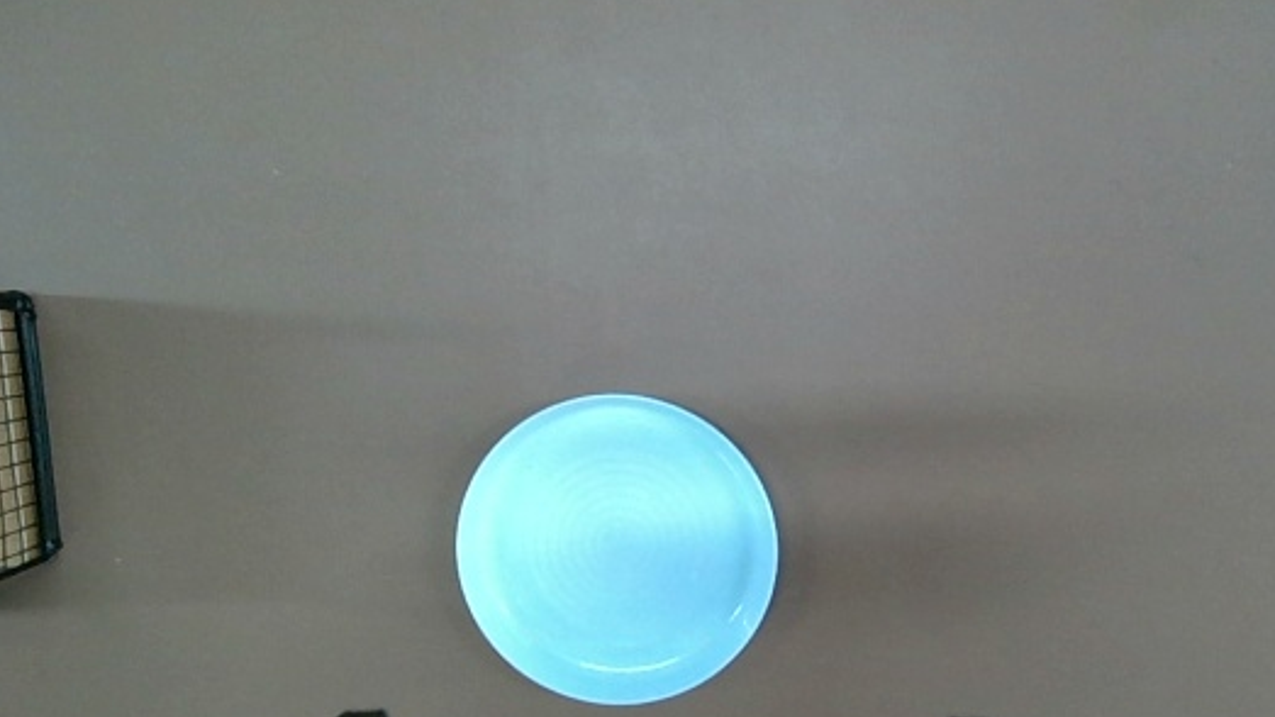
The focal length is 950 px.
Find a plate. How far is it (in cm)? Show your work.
Pixel: (617, 527)
Edge pixels: (457, 549), (776, 549)
Apparent span = 776 − 457 = 319 px
Real span ≈ 18.7 cm
Depth = focal length × real span / apparent span = 950 × 18.7 / 319 = 55.7 cm
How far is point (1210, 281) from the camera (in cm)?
53.9
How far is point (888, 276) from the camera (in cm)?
54.0
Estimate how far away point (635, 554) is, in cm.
56.3
